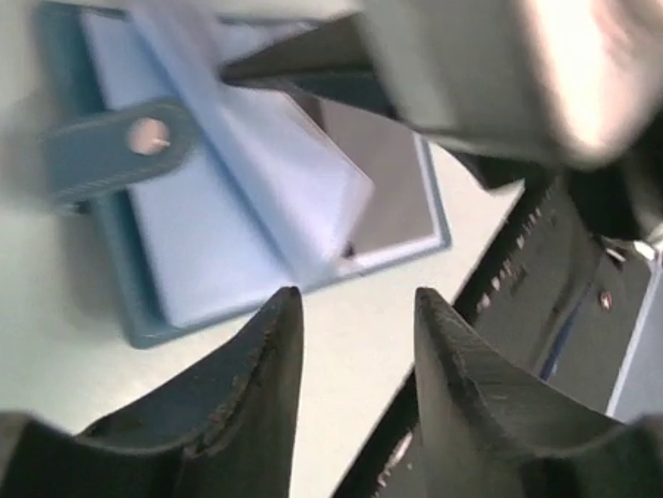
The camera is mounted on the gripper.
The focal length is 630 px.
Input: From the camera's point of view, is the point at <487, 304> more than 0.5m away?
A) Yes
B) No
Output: B)
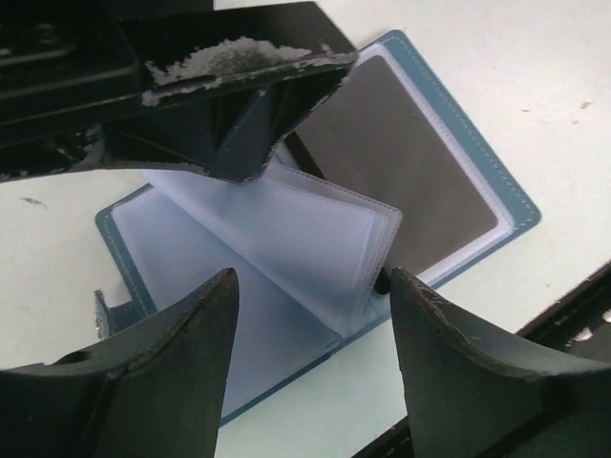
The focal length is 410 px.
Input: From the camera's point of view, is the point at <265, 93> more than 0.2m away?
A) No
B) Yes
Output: A)
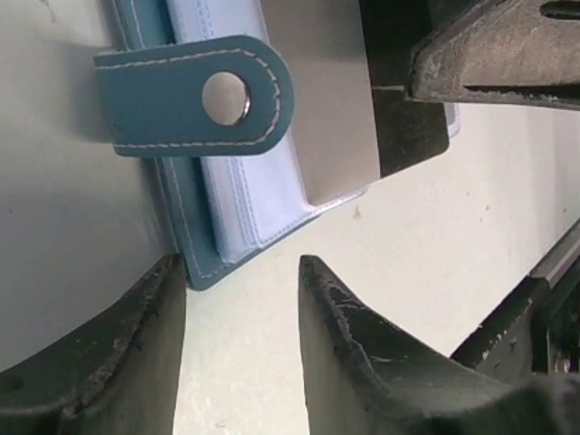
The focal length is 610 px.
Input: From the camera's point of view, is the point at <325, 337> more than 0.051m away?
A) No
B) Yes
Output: B)
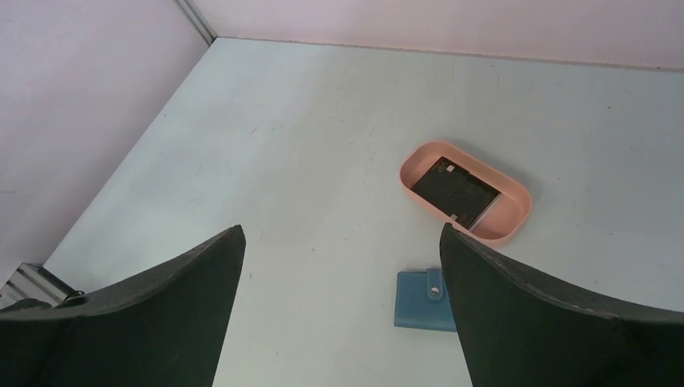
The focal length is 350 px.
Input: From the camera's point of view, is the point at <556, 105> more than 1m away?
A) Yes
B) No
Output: B)
